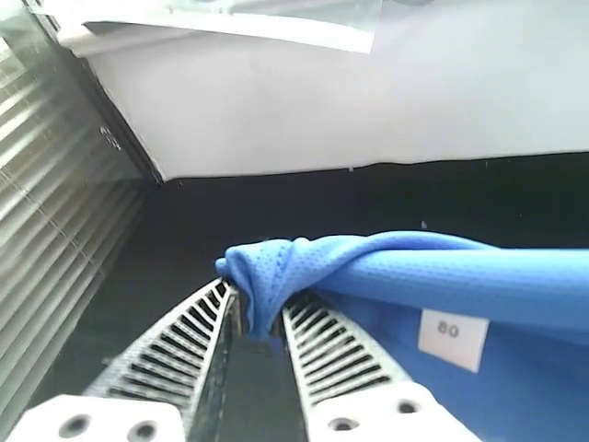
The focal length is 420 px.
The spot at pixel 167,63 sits 57 centimeters from the camera.
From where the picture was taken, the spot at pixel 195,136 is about 66 centimeters away.
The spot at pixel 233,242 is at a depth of 61 centimeters.
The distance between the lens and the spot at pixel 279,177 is 69 centimeters.
